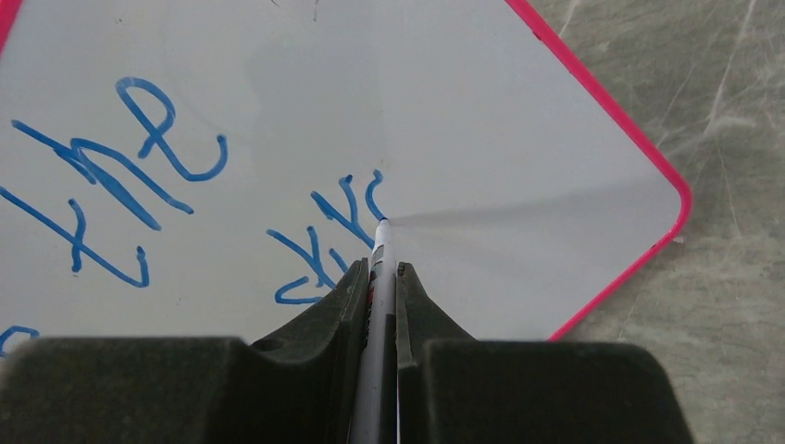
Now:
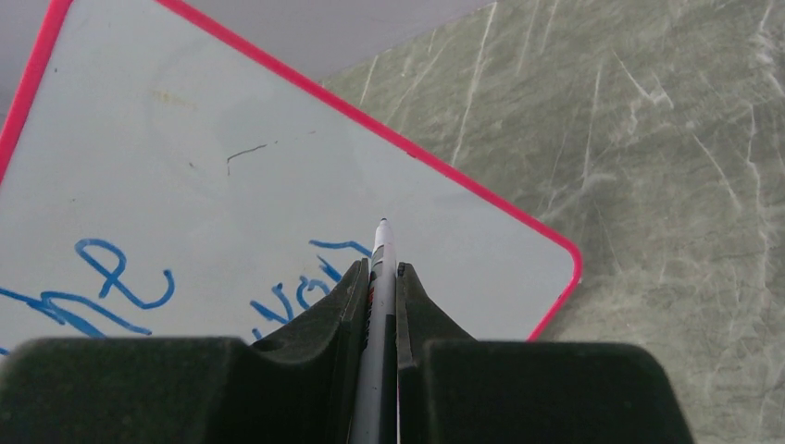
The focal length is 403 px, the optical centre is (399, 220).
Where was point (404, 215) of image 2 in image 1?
[518, 119]
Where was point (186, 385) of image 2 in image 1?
on the gripper
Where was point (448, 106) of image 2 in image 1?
hidden
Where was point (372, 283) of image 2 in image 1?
on the gripper
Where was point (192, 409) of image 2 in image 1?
on the gripper
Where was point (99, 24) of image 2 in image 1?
out of view
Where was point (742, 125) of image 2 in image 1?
out of view
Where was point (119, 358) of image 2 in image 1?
on the gripper
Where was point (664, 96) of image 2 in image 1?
out of view
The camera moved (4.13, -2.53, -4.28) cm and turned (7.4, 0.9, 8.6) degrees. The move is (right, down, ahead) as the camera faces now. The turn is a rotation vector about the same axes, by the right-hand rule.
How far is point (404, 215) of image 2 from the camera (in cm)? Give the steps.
Match in image 1: (518, 119)
Lens distortion: small
With the camera's turn undone = (518, 119) rotated by (-7.4, -0.9, -8.6) degrees = (496, 157)
Shift in x = 496 − 404 = 92 px
Pixels from centre = 496 − 399 = 97 px
Depth = (focal length × move right − pixels from centre × move ahead) ÷ shift = (403 × 4.13 − 97 × (-4.28)) ÷ 92 = (1664.39 − (-415.16)) ÷ 92 = 2079.55 ÷ 92 = 22.6 cm
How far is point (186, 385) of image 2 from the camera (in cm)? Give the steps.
Match in image 1: it moves with the camera, so can't triangulate
Depth by eye ≈ 3.1 cm
